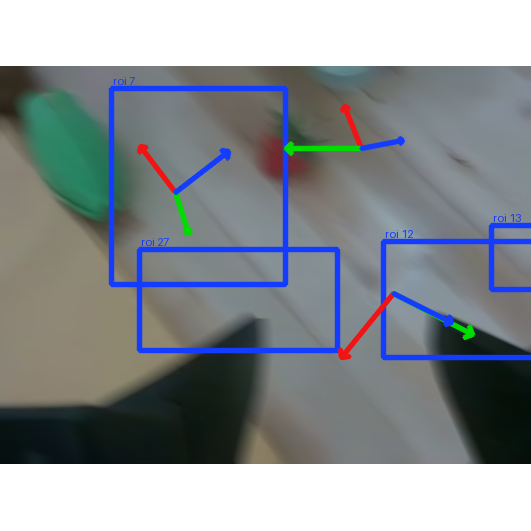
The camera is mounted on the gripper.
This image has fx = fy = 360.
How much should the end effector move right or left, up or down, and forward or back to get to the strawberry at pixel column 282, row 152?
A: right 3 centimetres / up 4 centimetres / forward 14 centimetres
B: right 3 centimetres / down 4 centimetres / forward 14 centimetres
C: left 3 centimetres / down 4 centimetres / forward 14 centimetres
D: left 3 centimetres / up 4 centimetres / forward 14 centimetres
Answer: D
